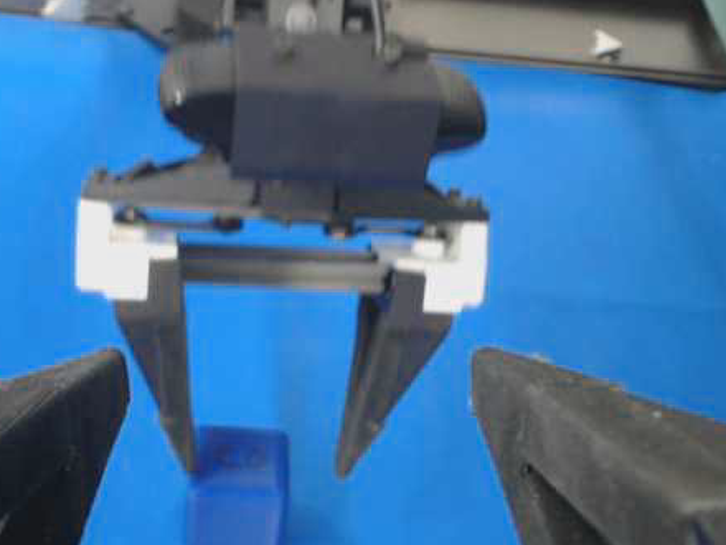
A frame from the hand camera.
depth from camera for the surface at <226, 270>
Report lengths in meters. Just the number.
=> 0.343
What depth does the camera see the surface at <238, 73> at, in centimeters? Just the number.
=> 29.2
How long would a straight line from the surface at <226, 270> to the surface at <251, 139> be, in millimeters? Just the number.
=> 58
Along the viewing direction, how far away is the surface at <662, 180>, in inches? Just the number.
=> 27.7
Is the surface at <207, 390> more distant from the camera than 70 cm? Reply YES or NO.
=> NO
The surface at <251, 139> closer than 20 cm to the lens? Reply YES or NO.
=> NO
